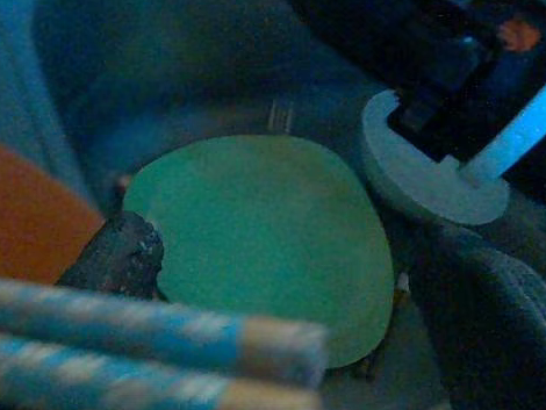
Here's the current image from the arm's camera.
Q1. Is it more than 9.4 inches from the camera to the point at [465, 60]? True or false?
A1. false

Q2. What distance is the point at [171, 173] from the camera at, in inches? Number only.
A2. 15.8

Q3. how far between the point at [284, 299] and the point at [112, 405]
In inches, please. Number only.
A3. 12.1

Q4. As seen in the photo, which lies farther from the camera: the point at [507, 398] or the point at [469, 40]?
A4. point at [469, 40]

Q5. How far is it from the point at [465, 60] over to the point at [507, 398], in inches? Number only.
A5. 4.2

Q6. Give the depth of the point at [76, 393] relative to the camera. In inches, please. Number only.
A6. 2.0

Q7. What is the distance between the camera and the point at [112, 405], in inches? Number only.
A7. 2.0

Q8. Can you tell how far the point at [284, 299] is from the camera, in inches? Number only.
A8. 13.9

